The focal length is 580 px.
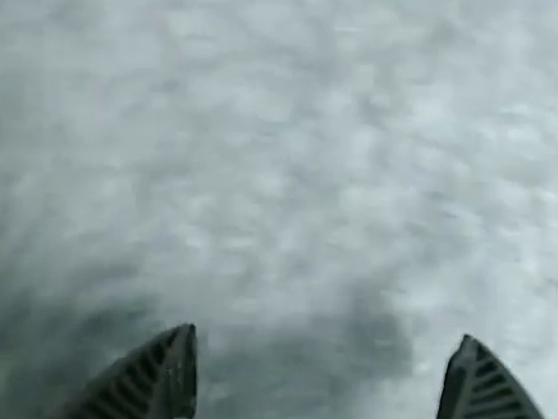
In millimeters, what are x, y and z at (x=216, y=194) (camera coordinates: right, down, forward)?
(-15, -4, 140)

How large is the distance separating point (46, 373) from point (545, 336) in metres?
0.116

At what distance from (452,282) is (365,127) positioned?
1.67 inches

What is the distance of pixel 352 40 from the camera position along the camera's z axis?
0.487ft

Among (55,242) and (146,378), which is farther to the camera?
(55,242)

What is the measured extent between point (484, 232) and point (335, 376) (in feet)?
0.160

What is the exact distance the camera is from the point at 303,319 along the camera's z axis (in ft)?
0.443

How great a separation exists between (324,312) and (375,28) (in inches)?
2.83

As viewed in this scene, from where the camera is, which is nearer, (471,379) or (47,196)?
(471,379)

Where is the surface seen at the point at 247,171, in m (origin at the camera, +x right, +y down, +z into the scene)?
(-0.008, -0.009, 0.141)

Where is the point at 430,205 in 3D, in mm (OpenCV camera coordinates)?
(36, -1, 141)

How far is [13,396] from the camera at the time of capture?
130 mm

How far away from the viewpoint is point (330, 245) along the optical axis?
0.138m

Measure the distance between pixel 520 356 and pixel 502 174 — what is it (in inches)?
1.68

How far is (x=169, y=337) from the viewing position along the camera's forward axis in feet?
0.381

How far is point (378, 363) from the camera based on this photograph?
0.133 meters

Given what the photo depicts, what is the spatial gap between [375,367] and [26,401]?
0.267ft

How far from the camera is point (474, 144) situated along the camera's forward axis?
14.4 cm

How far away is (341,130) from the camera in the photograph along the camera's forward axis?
14.4cm

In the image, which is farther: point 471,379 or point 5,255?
point 5,255

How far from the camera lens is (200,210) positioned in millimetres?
139
